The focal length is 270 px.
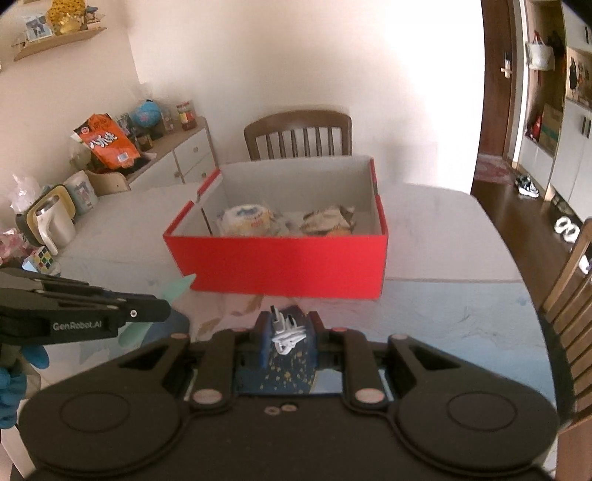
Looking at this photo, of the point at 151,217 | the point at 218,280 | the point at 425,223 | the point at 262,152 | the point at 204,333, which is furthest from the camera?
the point at 262,152

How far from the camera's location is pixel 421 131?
102.3 centimetres

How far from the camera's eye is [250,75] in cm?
101.5

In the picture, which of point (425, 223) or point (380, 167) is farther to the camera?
point (380, 167)

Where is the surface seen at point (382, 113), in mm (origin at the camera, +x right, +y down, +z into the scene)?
(398, -595, 1019)

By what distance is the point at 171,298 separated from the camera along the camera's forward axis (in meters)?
0.221

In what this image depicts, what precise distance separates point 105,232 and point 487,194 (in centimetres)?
250.4

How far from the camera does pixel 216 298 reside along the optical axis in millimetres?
390

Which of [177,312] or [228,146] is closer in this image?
[177,312]

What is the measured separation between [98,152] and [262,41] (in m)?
0.784

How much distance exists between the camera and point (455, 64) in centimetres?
76.9

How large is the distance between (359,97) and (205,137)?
73.7 centimetres

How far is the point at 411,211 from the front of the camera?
19.00 inches

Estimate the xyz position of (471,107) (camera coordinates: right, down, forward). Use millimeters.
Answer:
(788, -628, 871)

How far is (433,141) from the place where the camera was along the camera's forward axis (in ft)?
3.400

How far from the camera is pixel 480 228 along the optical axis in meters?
0.418

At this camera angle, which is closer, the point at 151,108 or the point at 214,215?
the point at 214,215

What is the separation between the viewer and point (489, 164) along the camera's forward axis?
2.130m

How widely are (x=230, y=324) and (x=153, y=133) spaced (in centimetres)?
125.0

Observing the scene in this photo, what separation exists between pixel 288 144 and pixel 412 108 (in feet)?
1.877

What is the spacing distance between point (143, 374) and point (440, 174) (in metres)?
1.373

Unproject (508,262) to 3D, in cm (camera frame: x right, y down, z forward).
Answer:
(36.4, 1.4, 34.9)

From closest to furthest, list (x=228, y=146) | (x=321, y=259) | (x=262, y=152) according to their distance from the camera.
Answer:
(x=321, y=259) < (x=262, y=152) < (x=228, y=146)
